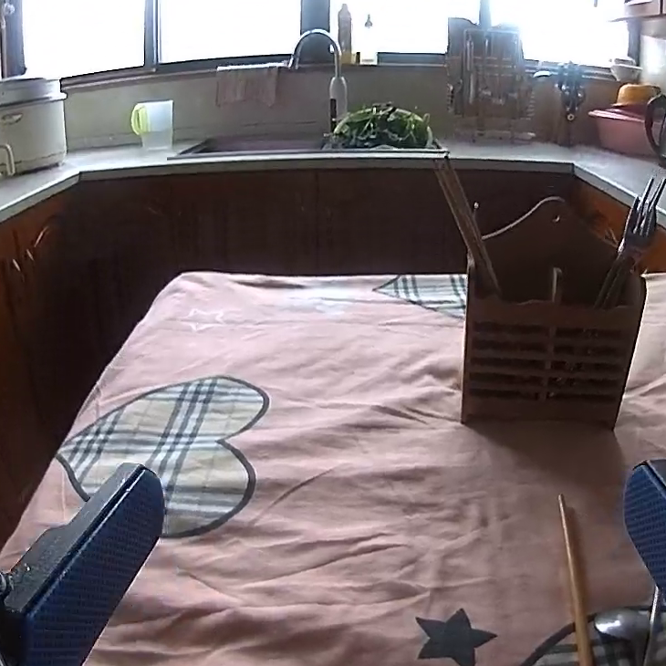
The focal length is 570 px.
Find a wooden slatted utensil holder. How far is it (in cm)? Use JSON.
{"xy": [539, 357], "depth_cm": 44.9}
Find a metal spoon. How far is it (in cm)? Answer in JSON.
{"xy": [625, 624], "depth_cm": 27.4}
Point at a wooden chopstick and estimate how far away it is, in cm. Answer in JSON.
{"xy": [569, 538], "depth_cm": 33.9}
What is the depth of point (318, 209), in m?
1.52
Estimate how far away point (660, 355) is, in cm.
58.2
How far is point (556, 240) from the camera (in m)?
0.47
